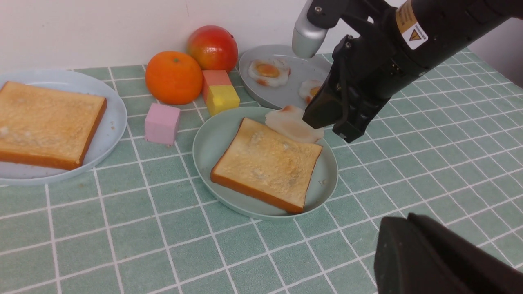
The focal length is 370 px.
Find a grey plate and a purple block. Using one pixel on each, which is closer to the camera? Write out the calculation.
Grey plate: at (276, 97), depth ≈ 60.7 cm
Purple block: at (162, 119), depth ≈ 45.7 cm
Comparison: 45.7 < 60.7
Closer: purple block
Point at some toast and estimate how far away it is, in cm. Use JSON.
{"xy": [50, 117], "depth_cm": 42.0}
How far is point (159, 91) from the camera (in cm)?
49.8
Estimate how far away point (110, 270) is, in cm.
35.2
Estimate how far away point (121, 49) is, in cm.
54.5
